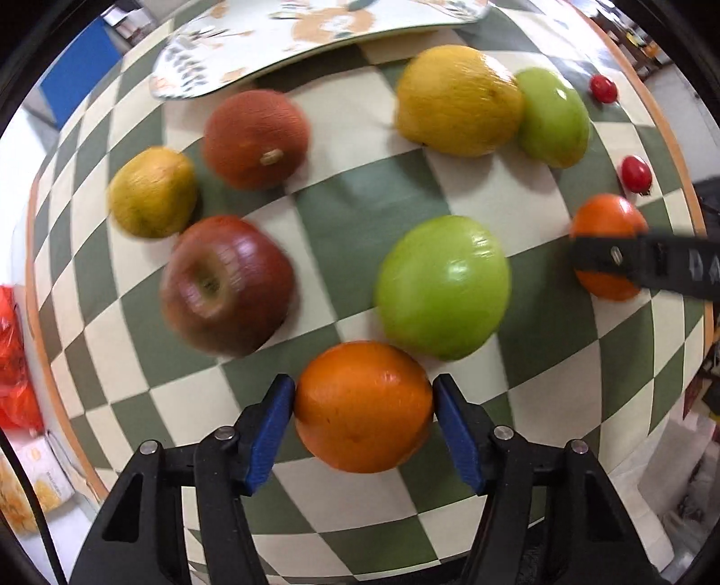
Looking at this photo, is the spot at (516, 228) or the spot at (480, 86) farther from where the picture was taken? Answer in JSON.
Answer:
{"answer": "spot at (516, 228)"}
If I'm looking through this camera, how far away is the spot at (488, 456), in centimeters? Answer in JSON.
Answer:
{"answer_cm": 6.7}
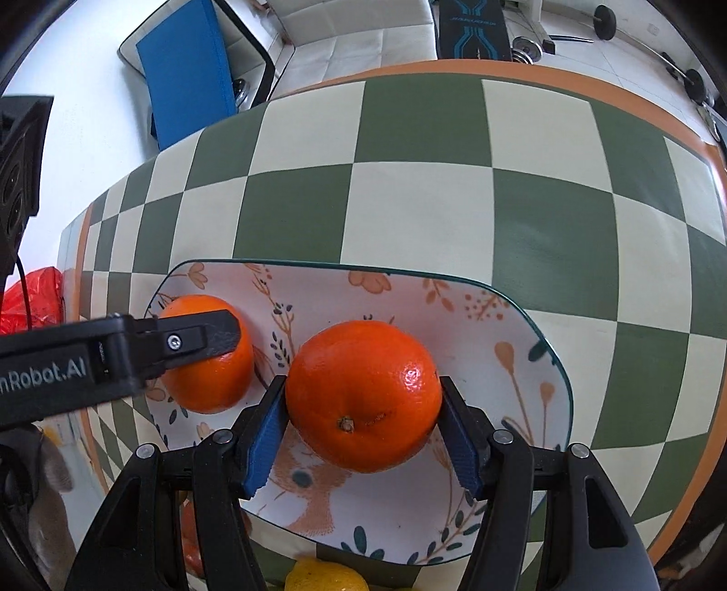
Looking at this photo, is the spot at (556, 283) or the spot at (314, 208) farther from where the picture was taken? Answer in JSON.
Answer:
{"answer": "spot at (314, 208)"}
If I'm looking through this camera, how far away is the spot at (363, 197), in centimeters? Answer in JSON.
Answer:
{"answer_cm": 14.9}
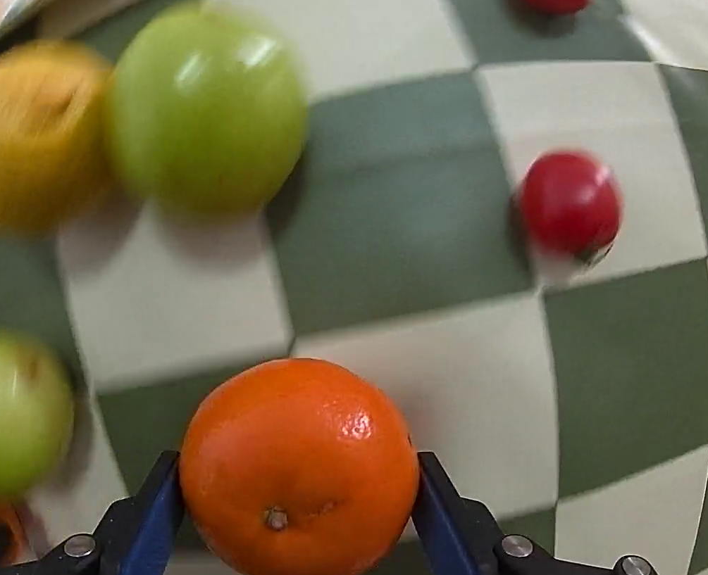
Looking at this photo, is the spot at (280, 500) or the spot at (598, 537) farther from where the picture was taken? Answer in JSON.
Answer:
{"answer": "spot at (598, 537)"}
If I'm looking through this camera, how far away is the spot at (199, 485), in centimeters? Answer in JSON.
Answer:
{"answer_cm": 8.2}
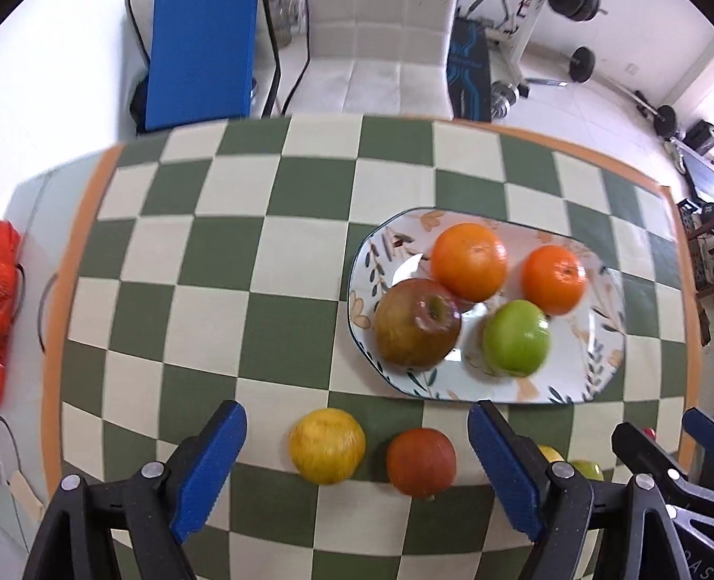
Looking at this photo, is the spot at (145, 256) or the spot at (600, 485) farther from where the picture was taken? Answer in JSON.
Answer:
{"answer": "spot at (145, 256)"}
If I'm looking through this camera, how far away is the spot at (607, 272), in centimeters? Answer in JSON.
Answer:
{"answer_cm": 25.6}
